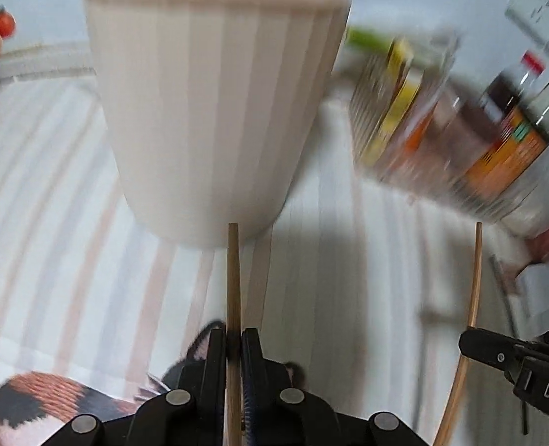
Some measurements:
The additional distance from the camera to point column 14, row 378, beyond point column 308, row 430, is 10.6 cm.
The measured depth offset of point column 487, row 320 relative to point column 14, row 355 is 11.9 cm.
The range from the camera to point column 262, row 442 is 5.8 cm.
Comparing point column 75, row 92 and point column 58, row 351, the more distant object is point column 75, row 92.
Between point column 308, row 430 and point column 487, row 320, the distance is 35.2 cm.
